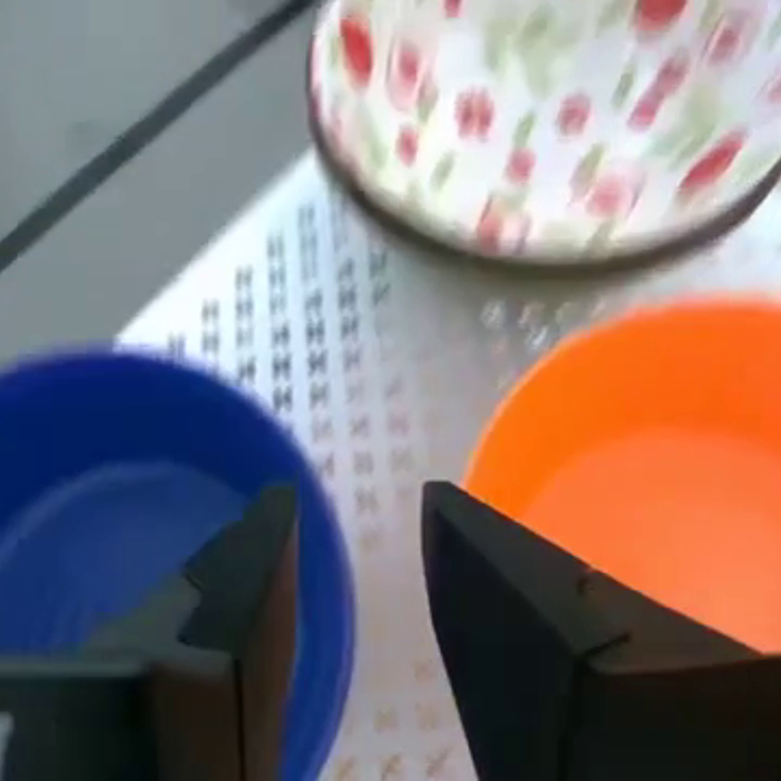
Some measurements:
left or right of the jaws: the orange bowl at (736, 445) Right.
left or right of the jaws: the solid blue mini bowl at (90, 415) Left.
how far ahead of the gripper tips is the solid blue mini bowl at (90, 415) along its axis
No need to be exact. ~6 centimetres.
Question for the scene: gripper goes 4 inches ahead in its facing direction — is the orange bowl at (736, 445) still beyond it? Nope.
